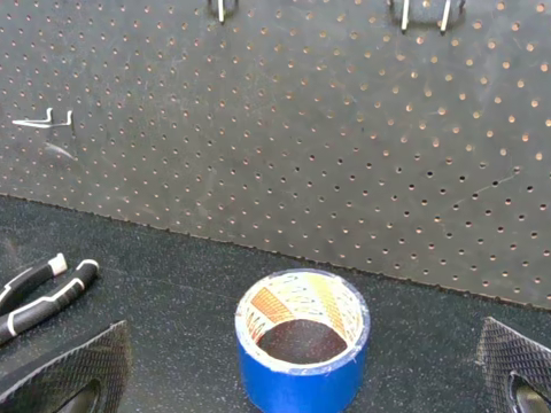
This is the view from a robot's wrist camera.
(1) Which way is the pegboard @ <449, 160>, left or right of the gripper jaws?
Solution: right
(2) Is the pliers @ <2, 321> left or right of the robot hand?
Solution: left
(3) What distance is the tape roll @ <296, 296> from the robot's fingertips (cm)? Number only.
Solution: 17.8
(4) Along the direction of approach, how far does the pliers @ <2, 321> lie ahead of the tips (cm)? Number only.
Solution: 12.7
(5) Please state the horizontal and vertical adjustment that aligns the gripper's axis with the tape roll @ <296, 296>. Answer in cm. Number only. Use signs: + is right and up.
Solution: [-0.9, -11.1]
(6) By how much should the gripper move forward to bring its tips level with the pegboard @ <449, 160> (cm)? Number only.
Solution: 22.4
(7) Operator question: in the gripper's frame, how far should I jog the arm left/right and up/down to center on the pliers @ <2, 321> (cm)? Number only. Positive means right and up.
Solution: [-22.8, -13.1]
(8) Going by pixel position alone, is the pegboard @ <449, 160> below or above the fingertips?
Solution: above
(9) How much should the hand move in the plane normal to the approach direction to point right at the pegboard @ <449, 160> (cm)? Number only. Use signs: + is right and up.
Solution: [11.5, -3.7]
